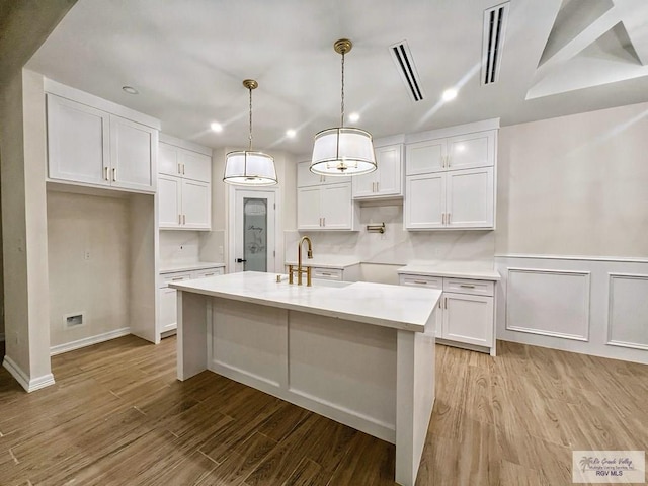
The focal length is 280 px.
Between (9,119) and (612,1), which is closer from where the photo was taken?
(612,1)

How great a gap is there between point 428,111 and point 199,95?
2.42 m

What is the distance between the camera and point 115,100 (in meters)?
2.81

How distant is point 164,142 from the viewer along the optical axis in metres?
3.70

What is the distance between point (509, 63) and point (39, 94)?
3.92m

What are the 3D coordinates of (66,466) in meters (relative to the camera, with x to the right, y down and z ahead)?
(-1.49, 1.29, 1.60)

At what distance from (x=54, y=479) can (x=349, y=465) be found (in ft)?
5.33

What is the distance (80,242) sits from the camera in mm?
3252

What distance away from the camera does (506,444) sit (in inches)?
70.0

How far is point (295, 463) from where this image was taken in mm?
1628

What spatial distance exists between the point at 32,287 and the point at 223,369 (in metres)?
1.76

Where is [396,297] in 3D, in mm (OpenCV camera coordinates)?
(508, 380, 1935)

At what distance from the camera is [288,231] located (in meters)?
4.61

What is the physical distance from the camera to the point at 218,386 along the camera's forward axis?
8.02 feet

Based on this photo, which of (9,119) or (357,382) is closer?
(357,382)

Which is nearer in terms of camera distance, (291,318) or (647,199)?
(291,318)

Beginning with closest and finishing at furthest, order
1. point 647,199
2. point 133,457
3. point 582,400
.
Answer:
point 133,457 < point 582,400 < point 647,199

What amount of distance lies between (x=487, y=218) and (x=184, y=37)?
3442 millimetres

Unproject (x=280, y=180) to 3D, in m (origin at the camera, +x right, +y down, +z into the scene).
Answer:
(-0.70, -1.01, 4.47)

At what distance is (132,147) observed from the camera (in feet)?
10.0

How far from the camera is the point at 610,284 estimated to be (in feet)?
9.82

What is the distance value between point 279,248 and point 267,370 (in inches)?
95.7

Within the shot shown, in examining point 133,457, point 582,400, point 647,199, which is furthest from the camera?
point 647,199
